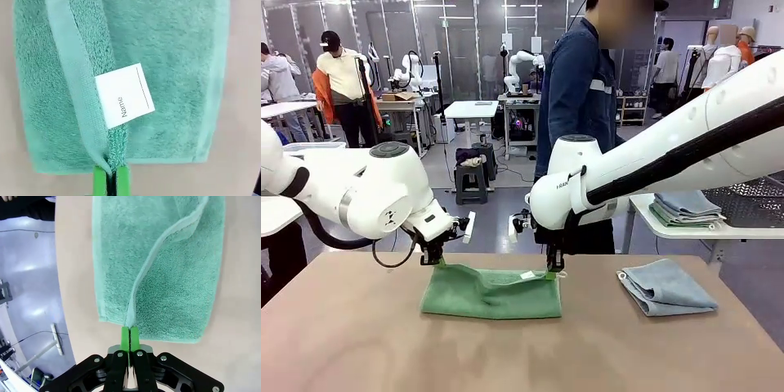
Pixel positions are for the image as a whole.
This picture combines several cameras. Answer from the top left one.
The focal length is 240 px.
Taking depth into account, pixel [223, 89] and pixel [95, 116] are 159 millimeters apart.
Depth-wise, of pixel [250, 120] and pixel [51, 47], the nearer is pixel [51, 47].
Comparing how far pixel [6, 125] and pixel [95, 116] are from the camera, the farther is pixel [6, 125].
Of pixel [223, 89] and pixel [27, 28], nearest the camera position is pixel [27, 28].
From the look of it, pixel [53, 57] is 176 millimeters from the camera.
The straight-line distance between pixel [53, 57] and pixel [6, 125] is 85 millimeters.
The distance from pixel [51, 47] to pixel [250, 120] is 231 millimeters.
